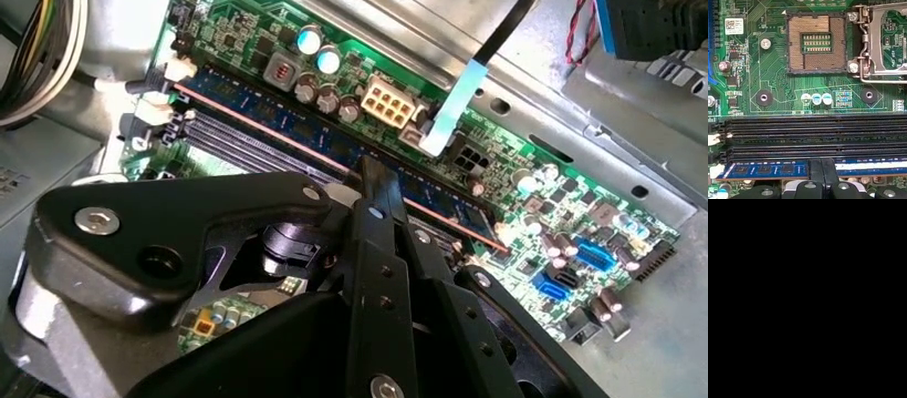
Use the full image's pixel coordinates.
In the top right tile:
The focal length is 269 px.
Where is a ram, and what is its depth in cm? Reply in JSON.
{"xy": [796, 169], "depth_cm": 17.7}
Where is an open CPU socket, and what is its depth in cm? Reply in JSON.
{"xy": [817, 41], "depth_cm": 19.0}
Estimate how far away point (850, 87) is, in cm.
19.2
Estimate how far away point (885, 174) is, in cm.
16.7
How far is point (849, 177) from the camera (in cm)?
16.8
